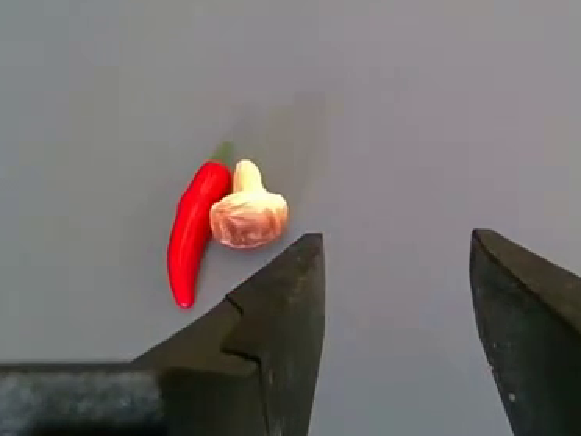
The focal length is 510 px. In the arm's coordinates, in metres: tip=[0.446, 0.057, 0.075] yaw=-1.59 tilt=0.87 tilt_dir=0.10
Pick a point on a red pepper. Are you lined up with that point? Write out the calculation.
Red pepper: at (194, 233)
Spot straight below the gripper: (404, 330)
Gap right in the image ≈ -0.074 m
Gap up in the image ≈ 0.033 m
Image right, in the arm's axes = (cos(yaw), sin(yaw)) = (cos(-1.59), sin(-1.59)) = (-0.019, -1.000)
Image up, in the arm's axes = (-sin(yaw), cos(yaw)) = (1.000, -0.019)
Move = gap right × image right + gap up × image up = -0.074 × (-0.019, -1.000) + 0.033 × (1.000, -0.019) = (0.034, 0.073) m
Target = tip + move = (0.446, 0.057) + (0.034, 0.073) = (0.480, 0.130) m
Length of the move = √(0.034² + 0.073²) = 0.081 m
Lined up (within 0.02 m)? 0.081 ≥ 0.02, so no
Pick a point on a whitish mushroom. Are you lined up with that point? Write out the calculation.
Whitish mushroom: at (250, 216)
Spot straight below the gripper: (404, 330)
Gap right in the image ≈ -0.051 m
Gap up in the image ≈ 0.035 m
Image right, in the arm's axes = (cos(yaw), sin(yaw)) = (cos(-1.59), sin(-1.59)) = (-0.019, -1.000)
Image up, in the arm's axes = (-sin(yaw), cos(yaw)) = (1.000, -0.019)
Move = gap right × image right + gap up × image up = -0.051 × (-0.019, -1.000) + 0.035 × (1.000, -0.019) = (0.036, 0.050) m
Target = tip + move = (0.446, 0.057) + (0.036, 0.050) = (0.482, 0.107) m
Length of the move = √(0.036² + 0.050²) = 0.062 m
Lined up (within 0.02 m)? 0.062 ≥ 0.02, so no
